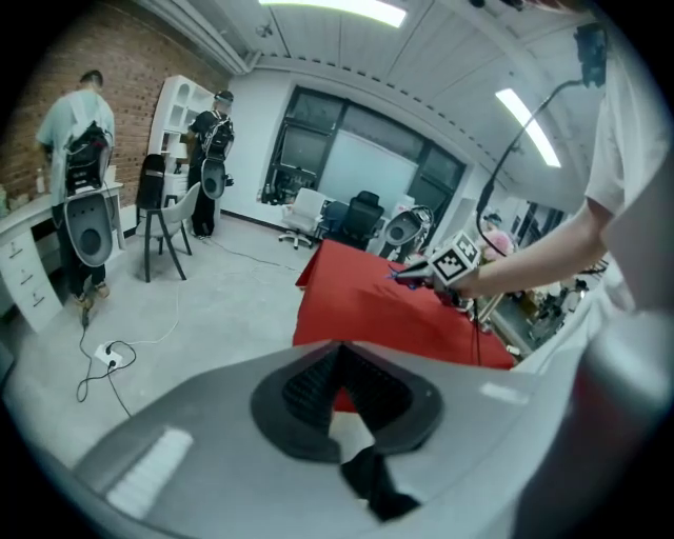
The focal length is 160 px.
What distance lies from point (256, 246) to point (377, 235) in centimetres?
205.9

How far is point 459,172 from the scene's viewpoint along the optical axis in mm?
2670

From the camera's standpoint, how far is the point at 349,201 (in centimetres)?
288.9

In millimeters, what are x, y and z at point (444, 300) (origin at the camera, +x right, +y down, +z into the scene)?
(253, 90, 332)

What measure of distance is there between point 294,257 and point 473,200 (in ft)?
10.73

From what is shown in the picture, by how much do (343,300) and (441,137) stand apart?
343.9cm

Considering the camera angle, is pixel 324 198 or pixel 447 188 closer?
pixel 324 198

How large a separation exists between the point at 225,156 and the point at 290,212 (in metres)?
1.21

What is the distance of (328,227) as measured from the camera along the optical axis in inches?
91.66

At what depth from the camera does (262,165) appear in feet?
7.34

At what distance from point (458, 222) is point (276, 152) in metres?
3.66

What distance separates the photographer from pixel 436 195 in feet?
9.45

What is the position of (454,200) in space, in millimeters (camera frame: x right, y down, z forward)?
(2466, -1331, 2823)

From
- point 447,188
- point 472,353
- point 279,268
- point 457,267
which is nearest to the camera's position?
point 457,267

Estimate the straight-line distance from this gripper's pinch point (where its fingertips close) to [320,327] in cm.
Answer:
21.0

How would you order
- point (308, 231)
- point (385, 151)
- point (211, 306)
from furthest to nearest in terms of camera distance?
point (385, 151), point (308, 231), point (211, 306)

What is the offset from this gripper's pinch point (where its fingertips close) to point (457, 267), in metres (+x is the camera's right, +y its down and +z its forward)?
(0.222, -0.043, 0.156)

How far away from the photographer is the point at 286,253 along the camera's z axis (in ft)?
7.09

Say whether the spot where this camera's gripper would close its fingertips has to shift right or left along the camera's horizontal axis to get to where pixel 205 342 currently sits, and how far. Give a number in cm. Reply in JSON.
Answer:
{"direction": "left", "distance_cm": 85.1}

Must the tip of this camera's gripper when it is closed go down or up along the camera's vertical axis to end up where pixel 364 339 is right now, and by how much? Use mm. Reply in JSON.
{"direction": "down", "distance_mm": 108}

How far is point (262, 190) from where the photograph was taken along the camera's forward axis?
258.1 cm

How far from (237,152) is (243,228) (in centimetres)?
132.6

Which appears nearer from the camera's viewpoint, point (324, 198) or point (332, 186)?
point (324, 198)

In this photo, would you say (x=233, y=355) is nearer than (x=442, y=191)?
Yes

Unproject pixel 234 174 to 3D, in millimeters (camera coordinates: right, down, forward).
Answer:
(-1775, -1510, 2210)

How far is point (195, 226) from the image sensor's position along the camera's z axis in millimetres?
1584

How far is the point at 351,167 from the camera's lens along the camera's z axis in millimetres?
2640
